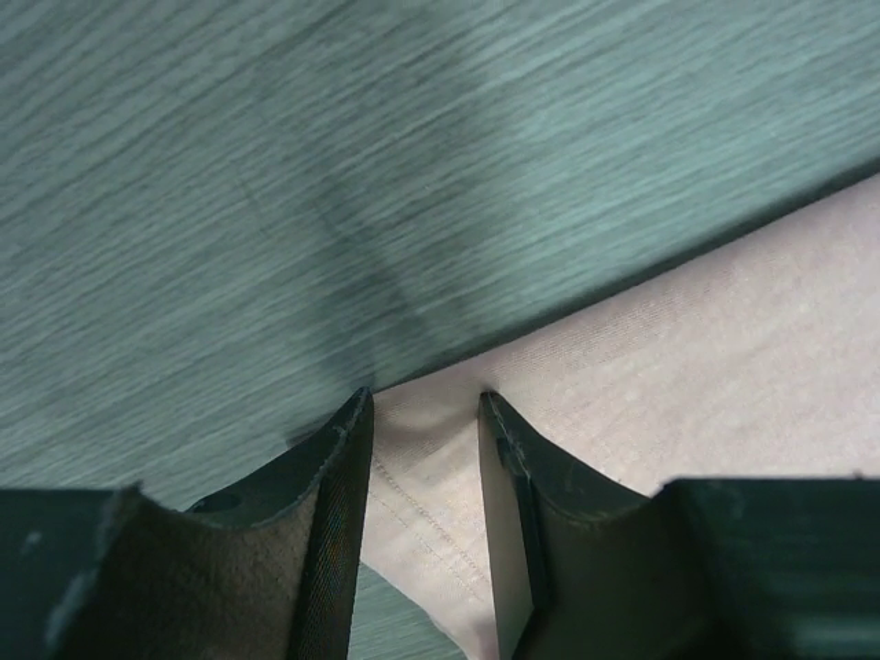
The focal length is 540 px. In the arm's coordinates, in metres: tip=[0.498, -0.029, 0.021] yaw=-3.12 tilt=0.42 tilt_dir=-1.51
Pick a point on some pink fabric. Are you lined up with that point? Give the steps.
Pink fabric: pixel (734, 365)
Going straight down, the gripper lands at: (429, 393)
Gap right in the image ≈ 0.084 m
Gap up in the image ≈ 0.009 m
Image right, in the arm's axes = (cos(yaw), sin(yaw)) = (cos(-3.12), sin(-3.12)) = (-1.000, -0.022)
Image up, in the arm's axes = (-sin(yaw), cos(yaw)) = (0.022, -1.000)
Move = gap right × image right + gap up × image up = 0.084 × (-1.000, -0.022) + 0.009 × (0.022, -1.000) = (-0.084, -0.011) m
Target = tip + move = (0.498, -0.029) + (-0.084, -0.011) = (0.414, -0.040) m
Distance to move = √((-0.084)² + (-0.011)²) = 0.085 m
Lined up (within 0.02 m)? 0.085 ≥ 0.02, so no
